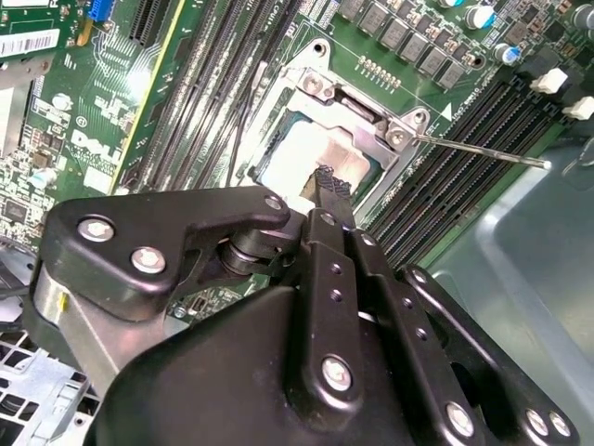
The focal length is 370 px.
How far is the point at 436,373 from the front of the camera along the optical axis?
0.073 meters

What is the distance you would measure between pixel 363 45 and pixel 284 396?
14.5 cm

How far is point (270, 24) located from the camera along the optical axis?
15.3cm

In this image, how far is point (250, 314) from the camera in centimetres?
7.6

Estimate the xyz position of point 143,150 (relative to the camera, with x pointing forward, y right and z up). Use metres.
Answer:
(0.174, -0.072, 0.034)

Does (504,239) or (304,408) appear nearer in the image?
(304,408)

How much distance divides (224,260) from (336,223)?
1.51 inches

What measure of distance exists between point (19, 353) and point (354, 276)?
0.255 m

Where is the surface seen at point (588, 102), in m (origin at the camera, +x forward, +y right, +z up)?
(0.149, 0.120, 0.048)

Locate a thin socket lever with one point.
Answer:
(483, 150)

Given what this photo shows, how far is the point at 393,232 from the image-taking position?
0.667 ft

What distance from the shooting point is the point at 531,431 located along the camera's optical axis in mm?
75

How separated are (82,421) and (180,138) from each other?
0.153 m

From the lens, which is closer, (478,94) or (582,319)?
(582,319)

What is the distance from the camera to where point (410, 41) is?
0.149m

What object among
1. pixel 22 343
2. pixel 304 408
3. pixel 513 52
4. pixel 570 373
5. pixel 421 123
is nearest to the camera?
pixel 304 408

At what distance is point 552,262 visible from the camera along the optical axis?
15.2cm

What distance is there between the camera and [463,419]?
65 mm
